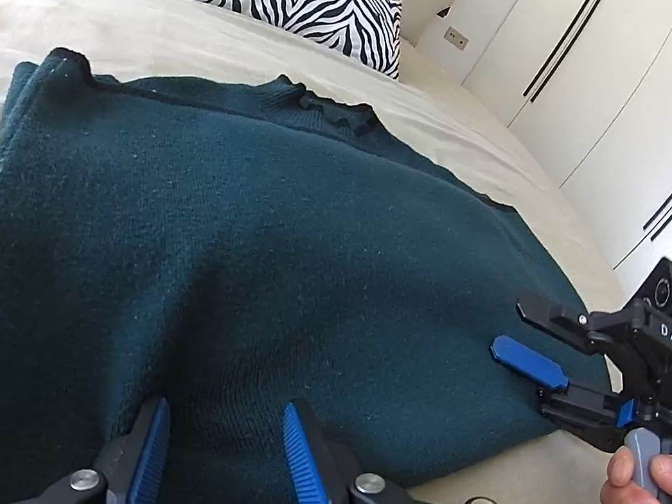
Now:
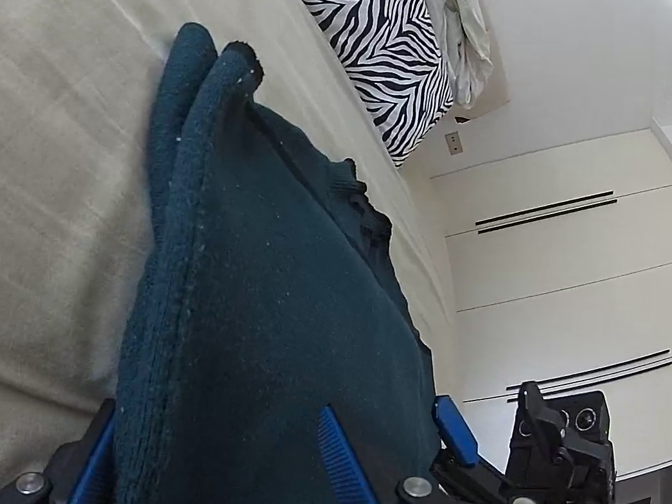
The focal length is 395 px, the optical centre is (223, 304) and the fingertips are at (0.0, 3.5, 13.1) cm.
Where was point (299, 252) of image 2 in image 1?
[197, 152]
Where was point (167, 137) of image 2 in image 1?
[1, 135]
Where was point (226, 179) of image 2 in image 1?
[69, 133]
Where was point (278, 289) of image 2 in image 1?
[153, 182]
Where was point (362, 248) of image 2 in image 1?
[339, 135]
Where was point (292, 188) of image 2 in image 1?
[176, 114]
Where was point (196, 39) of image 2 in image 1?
[25, 71]
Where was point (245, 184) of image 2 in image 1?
[96, 129]
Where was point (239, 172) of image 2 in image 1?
[87, 125]
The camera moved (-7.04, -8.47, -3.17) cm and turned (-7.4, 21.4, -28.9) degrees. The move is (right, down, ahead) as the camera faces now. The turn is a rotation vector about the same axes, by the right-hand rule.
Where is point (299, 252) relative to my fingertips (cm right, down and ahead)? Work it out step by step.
Same point in image 1: (197, 152)
Lens distortion: small
Without the rotation = (197, 152) rotated by (7.4, -21.4, 28.9) degrees = (143, 48)
Disparity in y = 48 − 252 = -204 px
Pixels from centre = 48 − 304 = -256 px
Depth = (focal length × move down − pixels from centre × move ahead) ÷ disparity = (395 × (-8.47) − (-256) × (-3.17)) ÷ (-204) = (-3345.65 − 811.52) ÷ (-204) = -4157.17 ÷ (-204) = 20.4 cm
Right of the camera = (x − centre x) × depth ÷ focal length = (299 − 223) × 20.4 ÷ 395 = 3.9 cm
Down from the camera = (y − centre y) × depth ÷ focal length = (252 − 304) × 20.4 ÷ 395 = -2.7 cm
Offset = (right, down, depth) − fingertips = (3.9, -2.7, 20.4) − (0.0, 3.5, 13.1) = (3.9, -6.2, 7.3) cm
Would the fingertips close on that exact spot? no
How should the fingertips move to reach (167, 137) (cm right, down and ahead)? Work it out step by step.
Same point in image 1: (1, 135)
Lens distortion: too large to triangulate
Depth by eye ≈ 12.8 cm
Right of the camera ≈ -1.9 cm
Down from the camera ≈ -5.8 cm
Offset = (right, down, depth) − fingertips = (-1.9, -5.8, 12.8) − (0.0, 3.5, 13.1) = (-1.9, -9.3, -0.3) cm
Would the fingertips close on that exact spot? no
